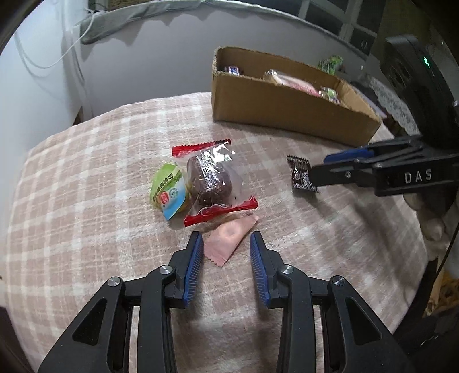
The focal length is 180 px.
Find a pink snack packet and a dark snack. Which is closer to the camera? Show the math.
Pink snack packet: at (225, 238), depth ≈ 12.8 cm
Dark snack: at (300, 166), depth ≈ 17.0 cm
Comparison: 12.8 < 17.0
Closer to the camera: pink snack packet
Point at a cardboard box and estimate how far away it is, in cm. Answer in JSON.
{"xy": [243, 99], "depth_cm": 17.4}
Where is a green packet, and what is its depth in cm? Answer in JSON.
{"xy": [169, 194], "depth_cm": 12.4}
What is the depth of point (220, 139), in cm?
18.9
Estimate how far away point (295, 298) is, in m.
0.058
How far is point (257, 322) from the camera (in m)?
0.097
